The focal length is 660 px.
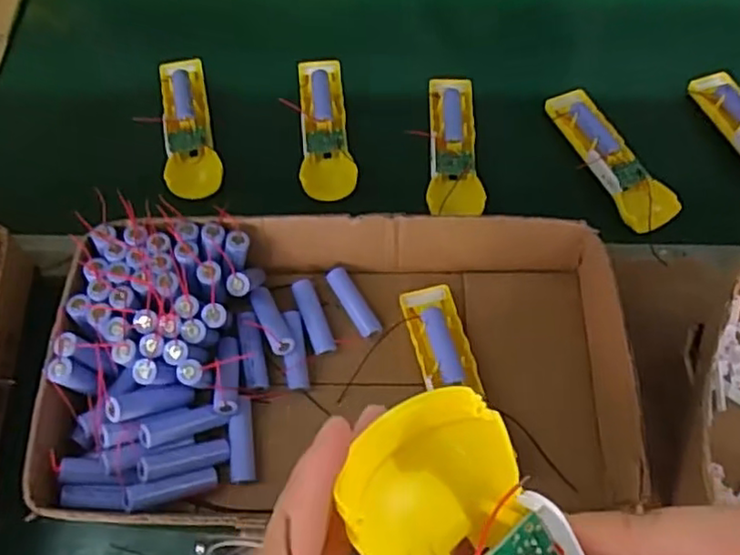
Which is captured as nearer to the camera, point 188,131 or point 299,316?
point 299,316

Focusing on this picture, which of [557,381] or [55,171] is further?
[55,171]

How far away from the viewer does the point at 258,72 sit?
1.02 m

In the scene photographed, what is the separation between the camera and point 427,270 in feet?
1.88

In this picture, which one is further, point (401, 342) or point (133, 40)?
point (133, 40)

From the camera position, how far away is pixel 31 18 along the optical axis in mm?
746

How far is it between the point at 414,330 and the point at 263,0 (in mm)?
668

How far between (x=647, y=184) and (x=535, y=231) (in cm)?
14.9

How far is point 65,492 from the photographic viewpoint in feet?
1.53

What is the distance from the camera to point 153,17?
0.90 metres

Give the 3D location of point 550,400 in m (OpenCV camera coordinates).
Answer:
(0.142, 0.097, 0.521)

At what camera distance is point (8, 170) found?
707 mm

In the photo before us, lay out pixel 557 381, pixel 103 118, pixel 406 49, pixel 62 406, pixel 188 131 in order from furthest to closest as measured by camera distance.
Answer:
1. pixel 406 49
2. pixel 103 118
3. pixel 188 131
4. pixel 557 381
5. pixel 62 406

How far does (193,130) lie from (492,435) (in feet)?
1.68

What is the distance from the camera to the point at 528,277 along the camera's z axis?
566 millimetres

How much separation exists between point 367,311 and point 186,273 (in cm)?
15.0

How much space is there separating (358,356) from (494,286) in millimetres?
132

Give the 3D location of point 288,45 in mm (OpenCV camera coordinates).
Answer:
(-126, -359, 1024)

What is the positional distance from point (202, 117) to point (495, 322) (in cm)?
34.0

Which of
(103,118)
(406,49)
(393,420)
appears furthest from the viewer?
(406,49)

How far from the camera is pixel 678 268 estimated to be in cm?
57.0

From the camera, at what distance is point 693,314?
1.805ft

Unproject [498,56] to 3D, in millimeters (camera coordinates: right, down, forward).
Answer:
(206, -354, 1059)
